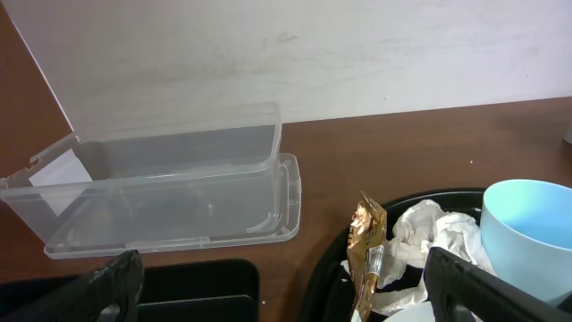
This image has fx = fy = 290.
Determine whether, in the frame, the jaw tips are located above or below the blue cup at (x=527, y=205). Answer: below
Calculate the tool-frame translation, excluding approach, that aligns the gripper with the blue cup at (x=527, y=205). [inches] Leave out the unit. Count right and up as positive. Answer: (+8.0, -2.6)
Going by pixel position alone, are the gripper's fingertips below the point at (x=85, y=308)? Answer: no
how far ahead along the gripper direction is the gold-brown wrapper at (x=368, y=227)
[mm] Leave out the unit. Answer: 155
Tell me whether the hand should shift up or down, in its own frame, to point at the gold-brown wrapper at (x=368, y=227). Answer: down
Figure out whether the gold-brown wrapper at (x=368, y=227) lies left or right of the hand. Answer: right
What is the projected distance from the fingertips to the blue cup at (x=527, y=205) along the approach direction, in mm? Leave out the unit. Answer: 131
